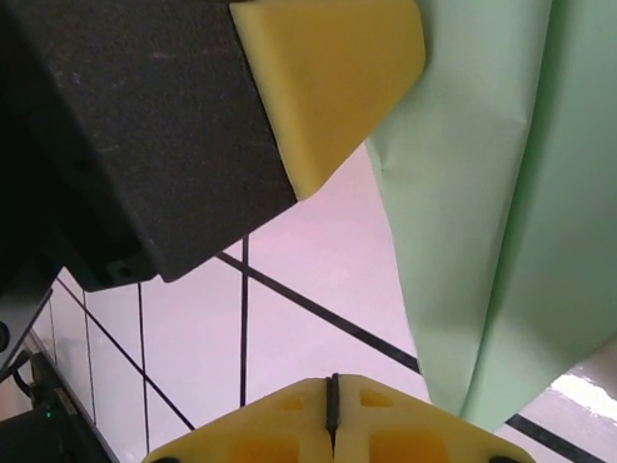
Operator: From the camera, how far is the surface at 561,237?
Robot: Roughly 9.6 centimetres.
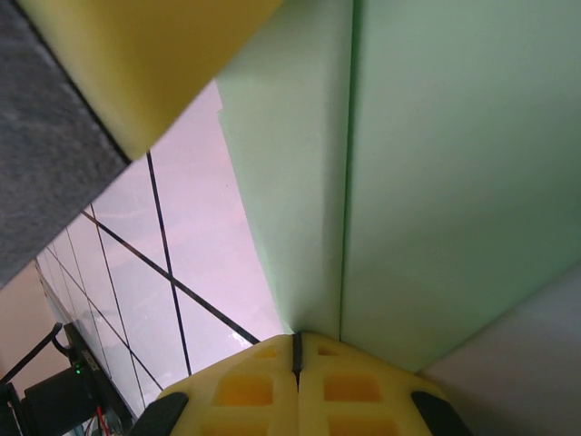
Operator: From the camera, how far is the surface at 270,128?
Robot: Roughly 8.0 centimetres.
